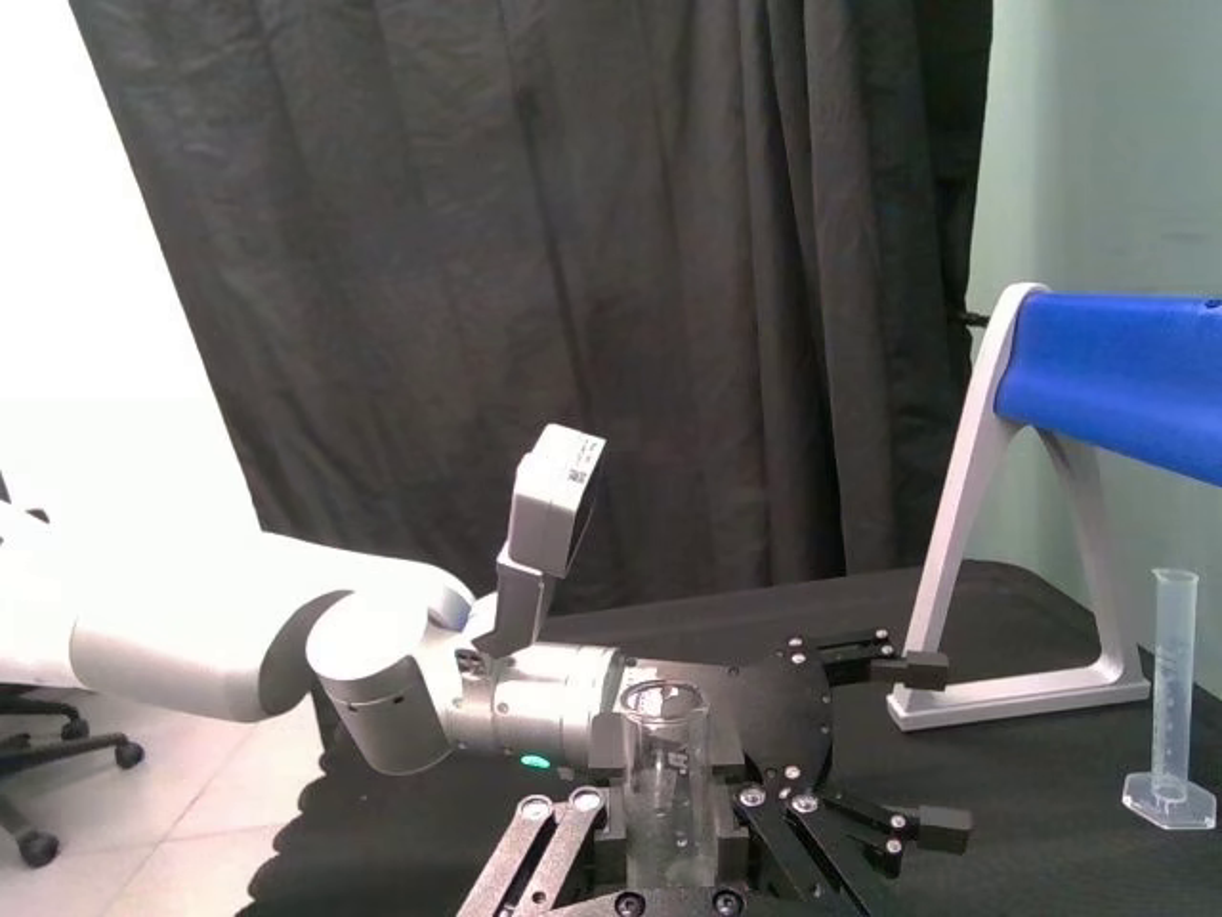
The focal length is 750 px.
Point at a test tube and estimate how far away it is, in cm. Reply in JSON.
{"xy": [1165, 797], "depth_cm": 39.4}
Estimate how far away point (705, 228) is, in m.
1.056
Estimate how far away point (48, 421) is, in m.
2.061
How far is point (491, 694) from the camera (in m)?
0.343
